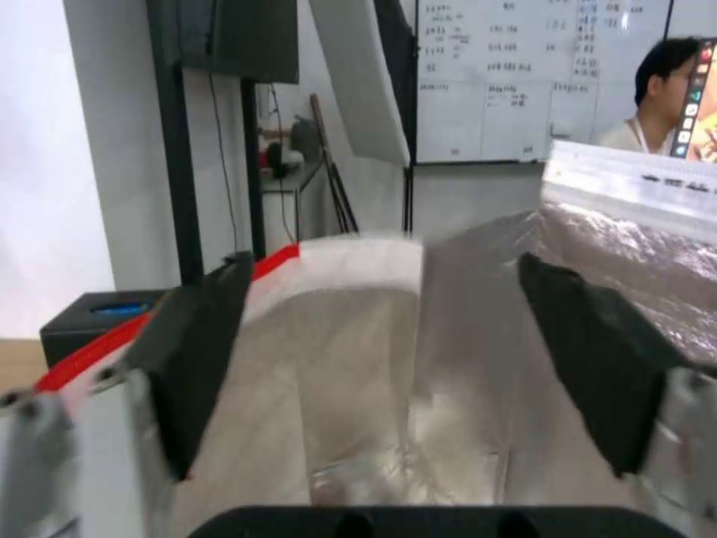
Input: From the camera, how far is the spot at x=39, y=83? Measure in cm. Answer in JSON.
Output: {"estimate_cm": 63}
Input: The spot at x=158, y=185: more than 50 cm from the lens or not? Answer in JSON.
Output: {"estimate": true}
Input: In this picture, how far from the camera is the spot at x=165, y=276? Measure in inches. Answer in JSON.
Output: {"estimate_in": 35}
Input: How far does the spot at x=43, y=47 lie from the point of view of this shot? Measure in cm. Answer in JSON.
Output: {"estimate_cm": 61}
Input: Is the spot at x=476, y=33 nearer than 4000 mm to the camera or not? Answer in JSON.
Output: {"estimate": true}
